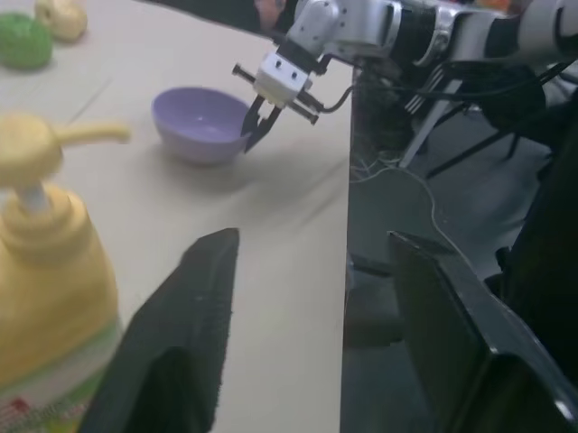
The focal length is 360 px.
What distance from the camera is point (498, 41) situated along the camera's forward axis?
374mm

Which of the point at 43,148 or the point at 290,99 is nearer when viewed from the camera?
the point at 43,148

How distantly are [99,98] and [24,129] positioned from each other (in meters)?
0.438

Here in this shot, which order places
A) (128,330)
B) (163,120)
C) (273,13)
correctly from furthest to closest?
1. (273,13)
2. (163,120)
3. (128,330)

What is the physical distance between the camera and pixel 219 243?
8.3 cm

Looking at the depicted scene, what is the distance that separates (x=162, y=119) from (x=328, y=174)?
0.759 feet

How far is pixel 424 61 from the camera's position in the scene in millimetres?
410

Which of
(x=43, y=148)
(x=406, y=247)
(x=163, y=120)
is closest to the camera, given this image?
(x=406, y=247)

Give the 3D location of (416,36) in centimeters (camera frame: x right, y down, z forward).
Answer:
(14.3, -20.2, 39.4)

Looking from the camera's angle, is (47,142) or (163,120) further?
(163,120)

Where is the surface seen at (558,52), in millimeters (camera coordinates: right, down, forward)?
(260, -159, 340)

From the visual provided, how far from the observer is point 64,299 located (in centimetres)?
15.4

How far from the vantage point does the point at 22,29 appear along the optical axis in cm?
45.7

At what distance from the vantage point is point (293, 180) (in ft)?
1.590

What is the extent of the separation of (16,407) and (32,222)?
0.097 m

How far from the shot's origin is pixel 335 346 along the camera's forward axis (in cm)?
34.5

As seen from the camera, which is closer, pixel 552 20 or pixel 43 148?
pixel 43 148

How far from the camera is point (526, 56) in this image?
1.190 feet

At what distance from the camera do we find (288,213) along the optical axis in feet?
1.458

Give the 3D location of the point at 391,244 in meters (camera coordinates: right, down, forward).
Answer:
(0.029, 0.008, 0.099)

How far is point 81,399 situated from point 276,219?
0.914ft

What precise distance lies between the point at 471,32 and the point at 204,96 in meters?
0.327

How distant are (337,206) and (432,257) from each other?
0.401 meters
